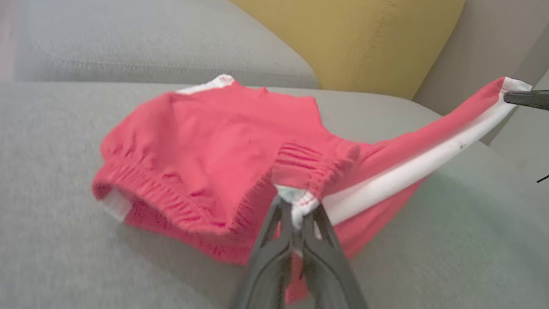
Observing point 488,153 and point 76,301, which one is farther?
point 488,153

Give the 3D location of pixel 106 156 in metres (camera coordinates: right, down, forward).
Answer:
(-0.110, 0.002, 0.202)

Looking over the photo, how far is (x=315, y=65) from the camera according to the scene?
0.787 m

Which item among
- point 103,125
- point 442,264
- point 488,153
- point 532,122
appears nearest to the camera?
point 442,264

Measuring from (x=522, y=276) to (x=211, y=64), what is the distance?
0.550 m

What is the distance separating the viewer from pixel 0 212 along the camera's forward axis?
0.569 feet

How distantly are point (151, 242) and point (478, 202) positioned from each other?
1.171ft

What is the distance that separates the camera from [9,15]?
1298mm

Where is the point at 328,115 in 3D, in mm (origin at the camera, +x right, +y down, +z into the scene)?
(75, -54, 413)

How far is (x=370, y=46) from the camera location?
0.677 m

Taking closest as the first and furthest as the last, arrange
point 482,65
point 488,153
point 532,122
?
point 488,153 < point 482,65 < point 532,122

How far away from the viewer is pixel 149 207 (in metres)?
0.189

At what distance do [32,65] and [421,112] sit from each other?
26.31 inches

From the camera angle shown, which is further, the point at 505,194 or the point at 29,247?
the point at 505,194

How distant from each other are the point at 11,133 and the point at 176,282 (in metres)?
0.180

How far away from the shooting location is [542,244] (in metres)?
0.313

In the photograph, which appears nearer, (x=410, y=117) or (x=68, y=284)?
(x=68, y=284)

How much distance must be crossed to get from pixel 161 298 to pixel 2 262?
0.082 m

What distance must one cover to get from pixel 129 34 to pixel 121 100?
0.268 meters

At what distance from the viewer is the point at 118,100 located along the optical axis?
0.311 metres

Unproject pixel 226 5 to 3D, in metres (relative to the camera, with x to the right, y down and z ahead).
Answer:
(-0.134, -0.421, 0.885)

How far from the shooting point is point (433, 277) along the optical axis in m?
0.220

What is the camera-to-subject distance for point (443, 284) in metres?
0.218
